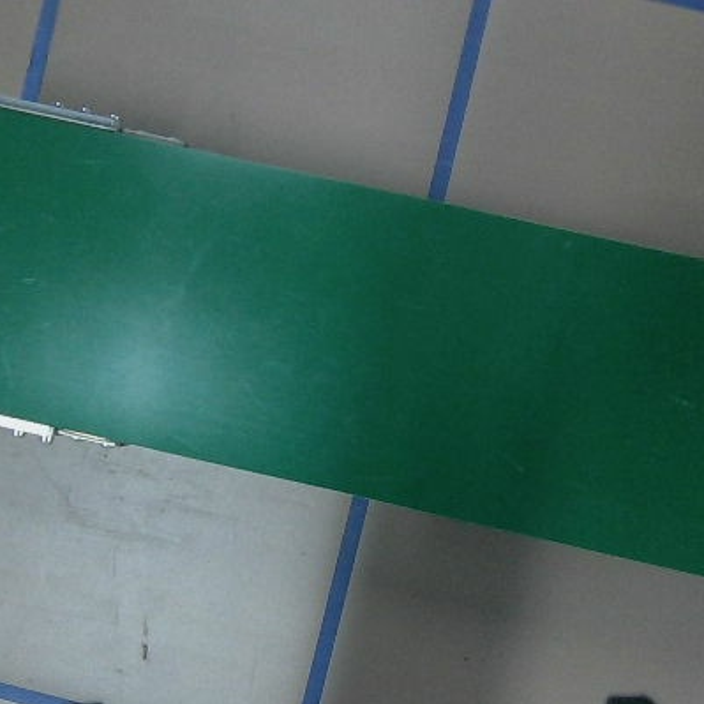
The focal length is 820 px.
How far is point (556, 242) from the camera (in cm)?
39.3
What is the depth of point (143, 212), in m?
0.404
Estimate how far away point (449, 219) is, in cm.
39.5
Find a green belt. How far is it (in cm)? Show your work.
Pixel: (422, 376)
Endpoints: (376, 497), (440, 203)
Apparent span = √((440 - 376)² + (497 - 203)²) = 301 px
Actual span ≈ 14.7 cm
Depth = focal length · actual span / apparent span = 820 · 14.7 / 301 = 40.0 cm
